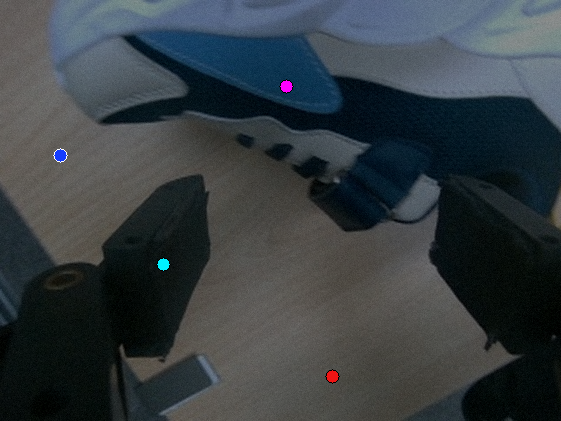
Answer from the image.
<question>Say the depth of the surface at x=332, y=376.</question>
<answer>About 219 mm.</answer>
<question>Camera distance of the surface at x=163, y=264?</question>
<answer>About 77 mm.</answer>
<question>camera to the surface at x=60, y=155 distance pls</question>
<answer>About 222 mm.</answer>
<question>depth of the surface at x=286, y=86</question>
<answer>About 111 mm.</answer>
